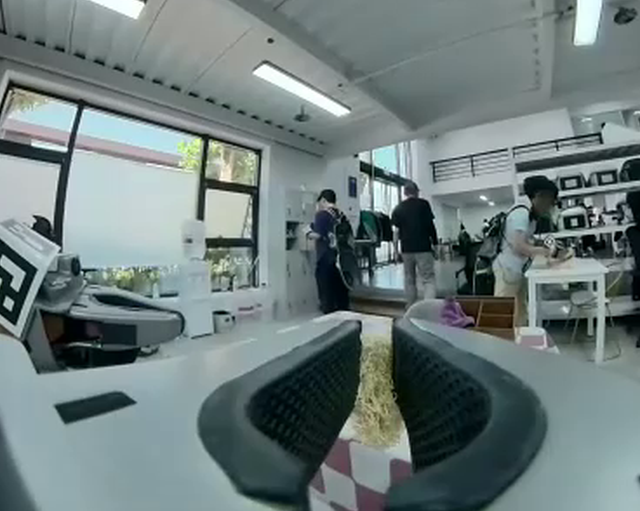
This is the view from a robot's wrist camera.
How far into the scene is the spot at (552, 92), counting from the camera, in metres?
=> The depth is 1.986 metres.
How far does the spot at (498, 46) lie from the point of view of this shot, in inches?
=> It's roughly 62.0 inches from the lens.
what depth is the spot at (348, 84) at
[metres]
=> I'd say 2.335 metres.
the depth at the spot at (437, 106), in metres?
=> About 2.960 metres.
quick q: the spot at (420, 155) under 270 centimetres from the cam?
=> no
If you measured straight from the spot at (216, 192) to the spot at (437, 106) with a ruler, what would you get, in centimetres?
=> 343.4 centimetres or so.
